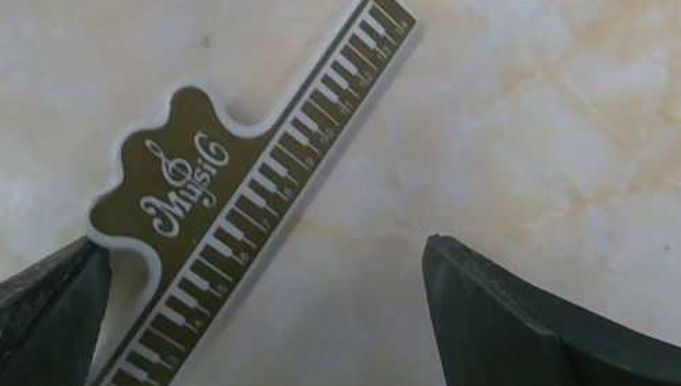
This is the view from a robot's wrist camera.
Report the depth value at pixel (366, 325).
It's 15.9 cm away.

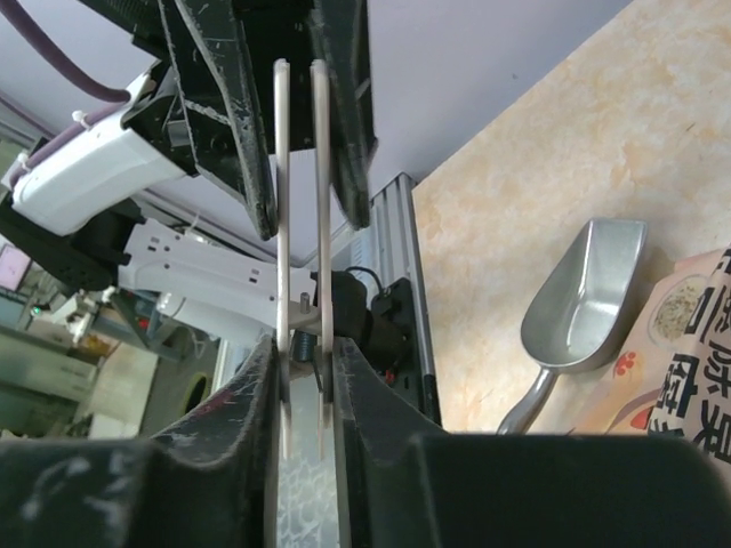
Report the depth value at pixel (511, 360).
It's 48.9 cm away.

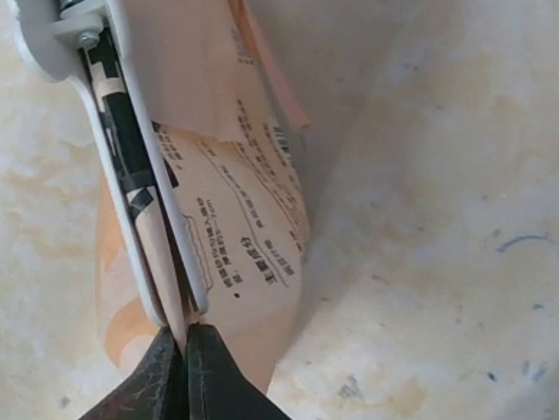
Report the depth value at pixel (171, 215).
It's 13.1 cm away.

